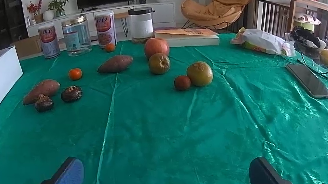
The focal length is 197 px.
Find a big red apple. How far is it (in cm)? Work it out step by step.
Position in the image: (156, 48)
Endpoints: (144, 49), (169, 45)
Span in the image = √((169 − 144)² + (49 − 45)²) = 25 px
Actual span ≈ 6.3 cm
Distance = focal length × actual span / span in the image = 197 × 6.3 / 25 = 49.6 cm
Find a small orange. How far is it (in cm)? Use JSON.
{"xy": [74, 74], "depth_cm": 43.2}
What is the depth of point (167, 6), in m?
2.640
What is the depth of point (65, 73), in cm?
47.9
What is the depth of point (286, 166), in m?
0.214
